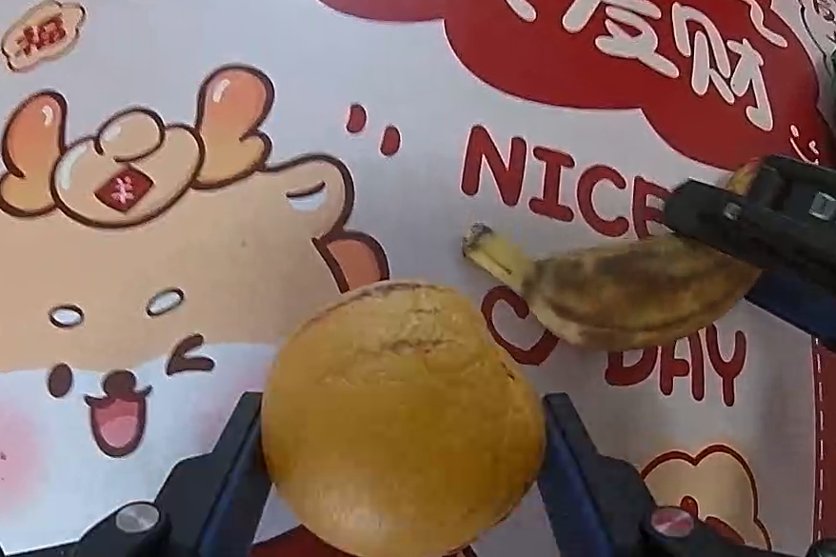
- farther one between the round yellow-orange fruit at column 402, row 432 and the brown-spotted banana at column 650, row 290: the brown-spotted banana
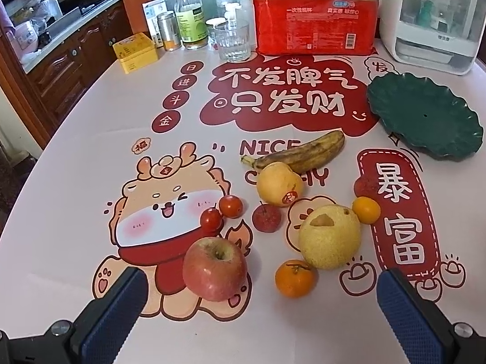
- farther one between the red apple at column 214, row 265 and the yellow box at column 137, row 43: the yellow box
